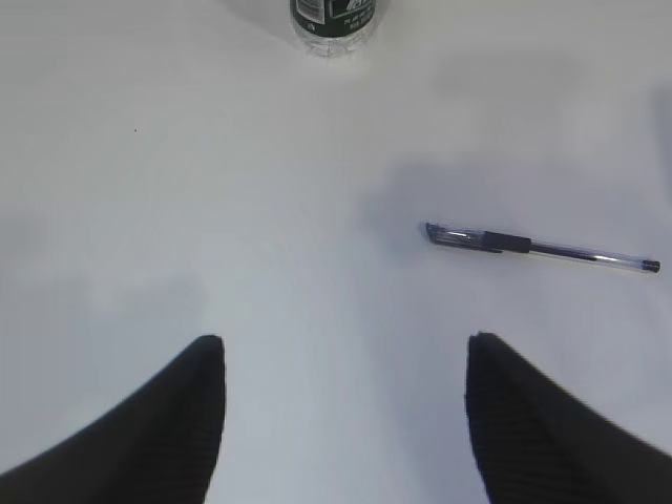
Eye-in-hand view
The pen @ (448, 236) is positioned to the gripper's right.
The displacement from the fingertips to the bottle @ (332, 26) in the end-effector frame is zero inches to the left, three inches up and eleven inches forward.
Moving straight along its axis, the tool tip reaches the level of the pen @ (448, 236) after eight inches.
